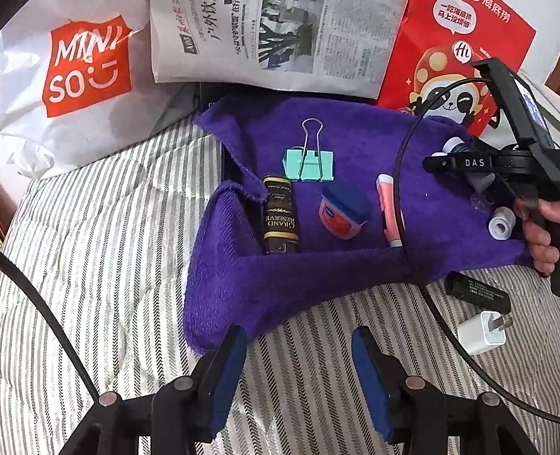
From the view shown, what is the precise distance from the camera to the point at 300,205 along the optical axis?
20.8cm

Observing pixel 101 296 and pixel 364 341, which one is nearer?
pixel 364 341

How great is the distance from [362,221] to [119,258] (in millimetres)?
174

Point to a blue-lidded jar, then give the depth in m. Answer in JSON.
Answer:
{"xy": [345, 211], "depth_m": 0.171}

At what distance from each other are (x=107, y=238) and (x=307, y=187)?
16.9 centimetres

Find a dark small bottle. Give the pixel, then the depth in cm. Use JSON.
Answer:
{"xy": [280, 217], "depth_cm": 18.3}

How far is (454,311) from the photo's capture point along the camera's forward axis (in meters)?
0.166

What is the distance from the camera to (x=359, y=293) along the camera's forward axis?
0.171 meters

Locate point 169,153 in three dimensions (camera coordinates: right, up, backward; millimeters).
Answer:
(-112, 77, -248)

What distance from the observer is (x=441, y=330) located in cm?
15.7

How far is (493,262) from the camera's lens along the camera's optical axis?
18.8 cm

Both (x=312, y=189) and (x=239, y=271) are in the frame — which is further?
(x=312, y=189)

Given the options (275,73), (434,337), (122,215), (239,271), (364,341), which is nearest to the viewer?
(364,341)

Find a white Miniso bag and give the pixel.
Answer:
[74,72]

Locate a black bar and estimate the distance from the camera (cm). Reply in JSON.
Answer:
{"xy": [477, 291], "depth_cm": 16.7}

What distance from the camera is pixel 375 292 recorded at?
17.2cm

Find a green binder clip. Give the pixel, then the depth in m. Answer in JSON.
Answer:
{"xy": [310, 163], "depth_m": 0.222}

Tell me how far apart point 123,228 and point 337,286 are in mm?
167

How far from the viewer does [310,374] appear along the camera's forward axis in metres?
0.134

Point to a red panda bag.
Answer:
(455, 38)

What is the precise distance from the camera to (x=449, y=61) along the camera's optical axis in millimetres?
244

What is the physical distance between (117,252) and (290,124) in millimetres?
206

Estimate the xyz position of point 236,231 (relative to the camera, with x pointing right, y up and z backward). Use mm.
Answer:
(-25, -2, -149)
